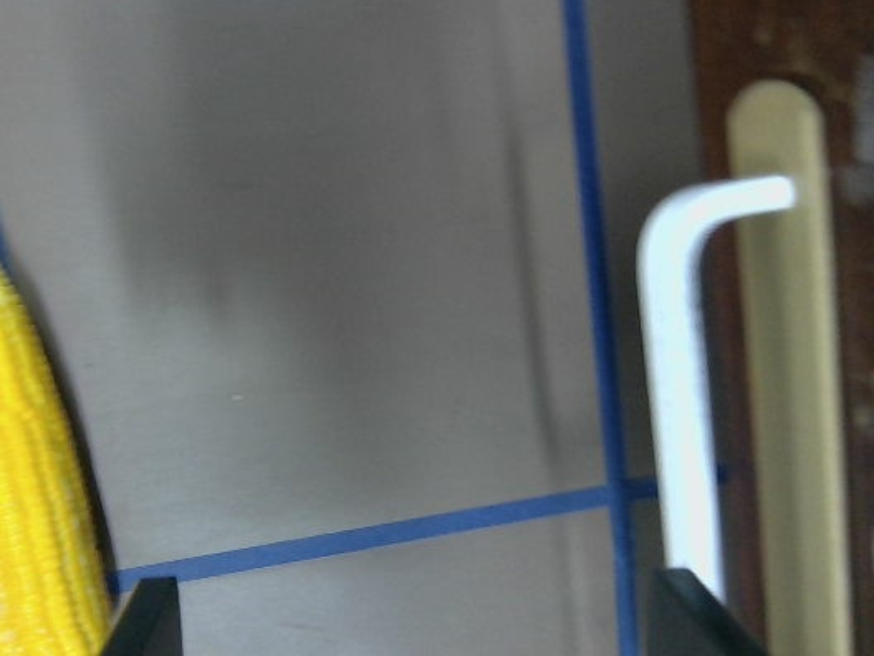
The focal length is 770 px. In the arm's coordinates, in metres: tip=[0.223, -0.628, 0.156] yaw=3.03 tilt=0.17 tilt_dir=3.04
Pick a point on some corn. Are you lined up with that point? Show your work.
Corn: pixel (10, 506)
Spot straight below the gripper: (315, 410)
Error right in the picture ≈ -0.113 m
Error up in the picture ≈ -0.020 m
Picture right, in the arm's axes = (cos(yaw), sin(yaw)) = (cos(3.03), sin(3.03)) = (-0.994, 0.111)
Picture up, in the arm's axes = (-sin(yaw), cos(yaw)) = (-0.111, -0.994)
Move = error right × picture right + error up × picture up = -0.113 × (-0.994, 0.111) + (-0.020) × (-0.111, -0.994) = (0.115, 0.007) m
New position = tip + move = (0.223, -0.628) + (0.115, 0.007) = (0.338, -0.621) m
Distance to move = √(0.115² + 0.007²) = 0.115 m
Lined up (within 0.02 m)? 0.115 ≥ 0.02, so no
